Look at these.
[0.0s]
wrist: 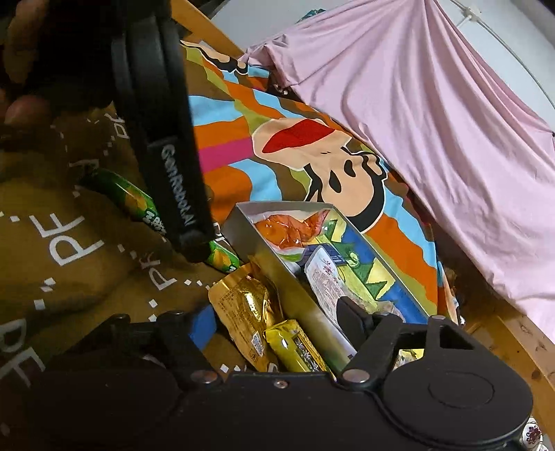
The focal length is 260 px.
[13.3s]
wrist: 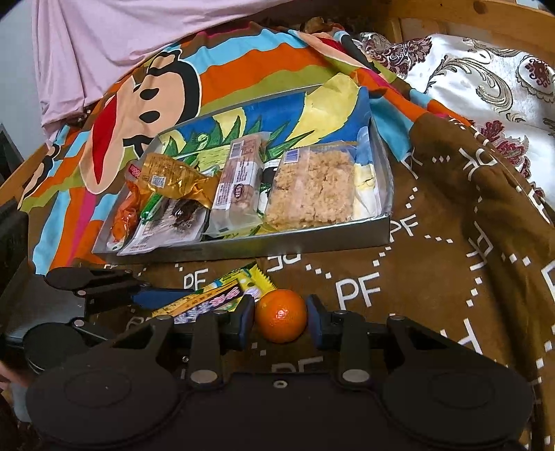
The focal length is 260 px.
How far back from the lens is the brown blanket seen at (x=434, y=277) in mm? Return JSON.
{"estimate_mm": 153}
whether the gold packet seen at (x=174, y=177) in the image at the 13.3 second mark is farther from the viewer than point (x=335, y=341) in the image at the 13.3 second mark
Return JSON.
{"estimate": true}
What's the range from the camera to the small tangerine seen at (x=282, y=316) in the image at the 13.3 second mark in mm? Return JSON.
{"estimate_mm": 121}
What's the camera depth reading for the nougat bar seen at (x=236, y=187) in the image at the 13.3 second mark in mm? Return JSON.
{"estimate_mm": 245}
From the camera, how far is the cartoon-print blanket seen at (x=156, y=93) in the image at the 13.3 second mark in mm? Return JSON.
{"estimate_mm": 453}
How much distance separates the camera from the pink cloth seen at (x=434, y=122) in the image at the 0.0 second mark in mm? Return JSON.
{"estimate_mm": 647}
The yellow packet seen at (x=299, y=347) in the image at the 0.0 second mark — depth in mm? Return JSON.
{"estimate_mm": 180}
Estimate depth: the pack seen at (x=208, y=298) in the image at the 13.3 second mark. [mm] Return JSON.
{"estimate_mm": 203}
